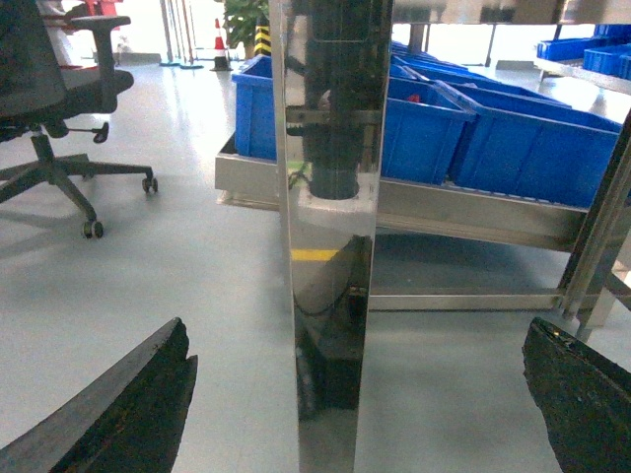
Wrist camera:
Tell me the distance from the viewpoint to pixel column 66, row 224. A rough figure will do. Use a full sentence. The range from the camera to pixel column 66, row 224 is 132cm.
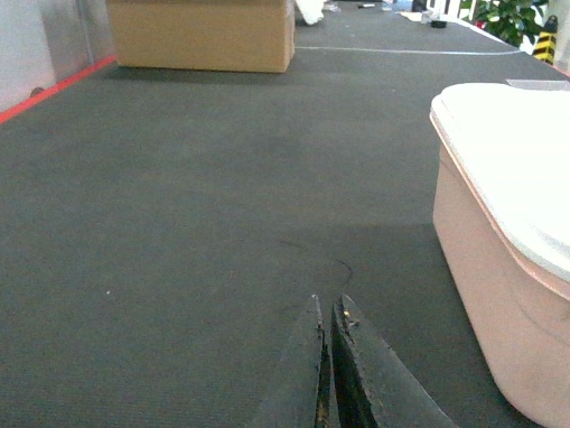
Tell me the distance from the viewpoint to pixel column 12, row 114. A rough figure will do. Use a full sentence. The range from the camera to pixel column 12, row 114 is 91cm.
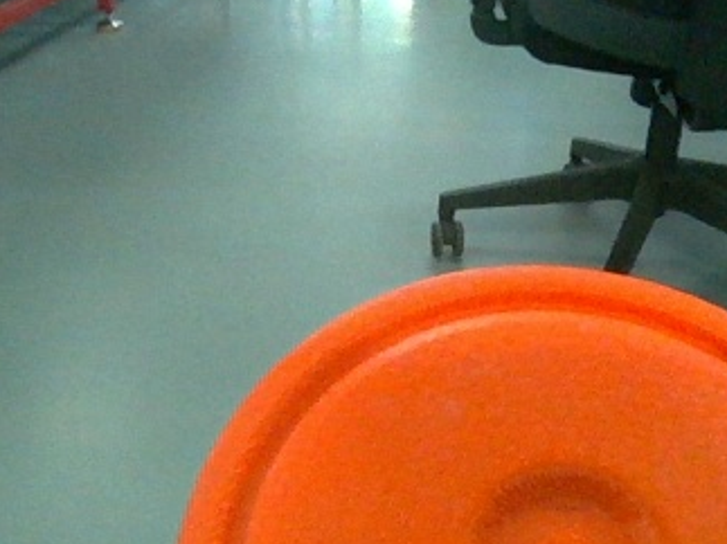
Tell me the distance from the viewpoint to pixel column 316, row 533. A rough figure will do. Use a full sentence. The range from the camera to pixel column 316, row 533 is 6cm.
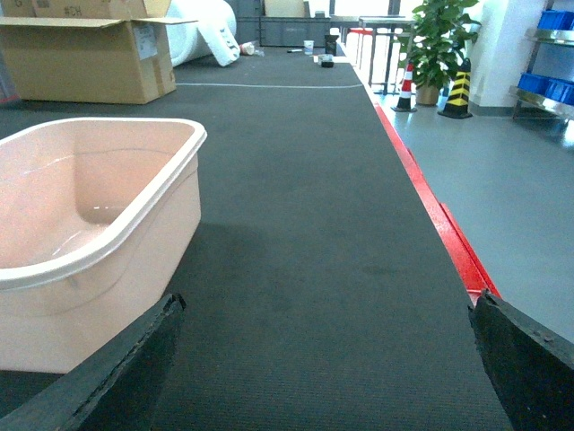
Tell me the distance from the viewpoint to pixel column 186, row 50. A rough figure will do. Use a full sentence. The range from the camera to pixel column 186, row 50 is 178cm.
